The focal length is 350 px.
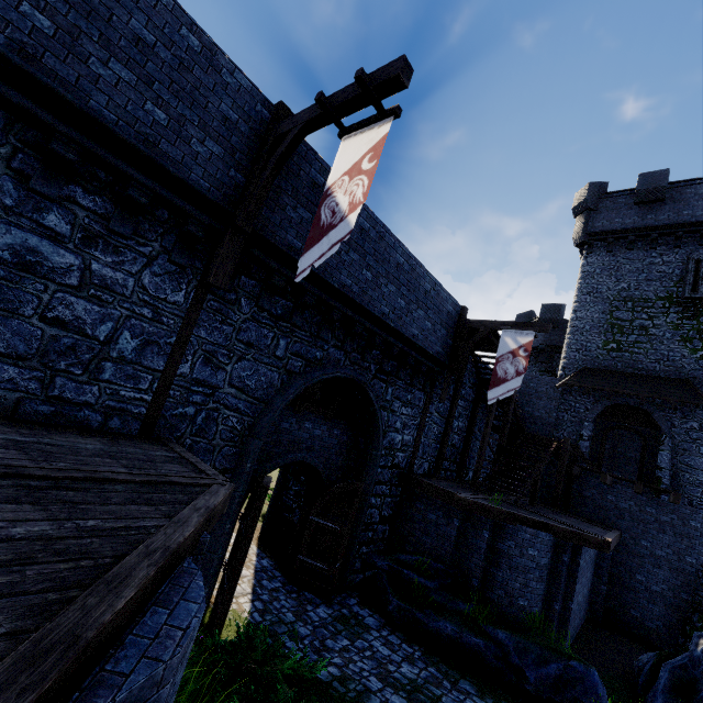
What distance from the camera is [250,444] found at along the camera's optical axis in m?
8.04

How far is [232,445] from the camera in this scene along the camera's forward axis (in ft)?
25.8

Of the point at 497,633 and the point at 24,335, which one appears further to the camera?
the point at 497,633

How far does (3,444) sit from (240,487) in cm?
456

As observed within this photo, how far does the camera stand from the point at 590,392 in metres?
19.4

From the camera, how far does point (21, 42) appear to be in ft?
14.6

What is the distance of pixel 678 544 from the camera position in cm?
1548

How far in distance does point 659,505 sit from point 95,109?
930 inches

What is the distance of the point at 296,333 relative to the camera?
29.1 ft

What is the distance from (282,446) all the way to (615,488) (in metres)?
17.2

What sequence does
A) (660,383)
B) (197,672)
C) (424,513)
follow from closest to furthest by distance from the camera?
(197,672), (424,513), (660,383)

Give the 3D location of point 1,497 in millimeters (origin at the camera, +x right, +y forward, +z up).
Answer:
(-2945, 2959, -1225)

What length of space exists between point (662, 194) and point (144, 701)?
2779cm

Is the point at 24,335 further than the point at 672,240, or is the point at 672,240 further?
the point at 672,240

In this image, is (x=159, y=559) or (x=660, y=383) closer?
(x=159, y=559)

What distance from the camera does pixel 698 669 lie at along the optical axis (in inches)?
374

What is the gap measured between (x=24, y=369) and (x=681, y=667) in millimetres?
16825

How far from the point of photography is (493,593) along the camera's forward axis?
36.7 ft

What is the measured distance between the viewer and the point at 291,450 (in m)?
10.4

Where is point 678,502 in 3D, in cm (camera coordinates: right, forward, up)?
(1285, 1382, -594)

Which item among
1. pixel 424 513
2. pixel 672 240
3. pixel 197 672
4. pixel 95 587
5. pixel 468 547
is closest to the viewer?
pixel 95 587

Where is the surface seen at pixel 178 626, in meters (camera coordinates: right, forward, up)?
(-1.25, 2.53, -1.98)

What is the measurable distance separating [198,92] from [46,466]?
6.17 meters
